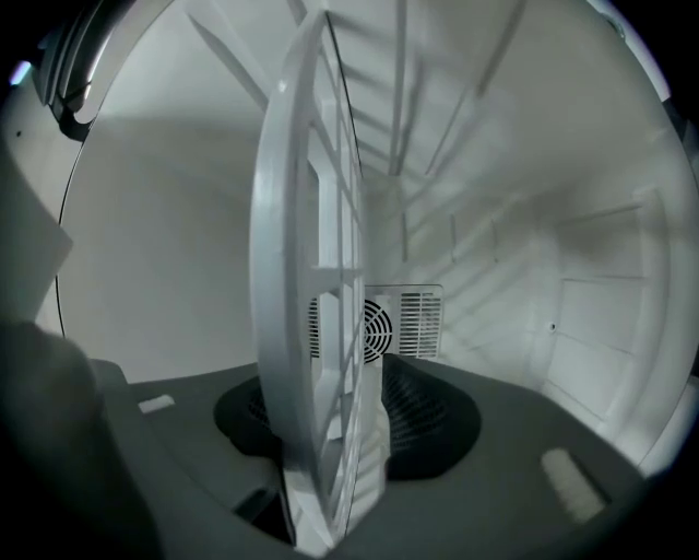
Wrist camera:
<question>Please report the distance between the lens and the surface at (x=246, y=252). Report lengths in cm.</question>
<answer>19.0 cm</answer>
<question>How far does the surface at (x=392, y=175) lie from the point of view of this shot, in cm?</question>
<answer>16.9 cm</answer>
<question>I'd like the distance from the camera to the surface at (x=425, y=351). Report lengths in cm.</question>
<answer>18.2 cm</answer>
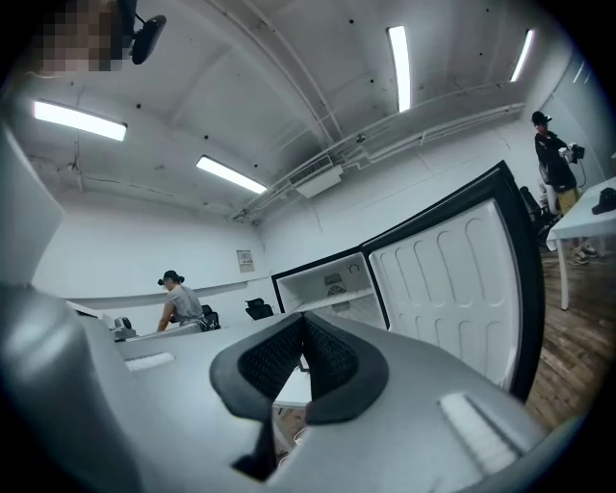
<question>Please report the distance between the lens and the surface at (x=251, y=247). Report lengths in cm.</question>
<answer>364.9 cm</answer>
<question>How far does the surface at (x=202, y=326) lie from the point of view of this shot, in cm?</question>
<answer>143.3 cm</answer>
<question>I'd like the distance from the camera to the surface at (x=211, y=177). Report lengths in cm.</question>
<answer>228.7 cm</answer>
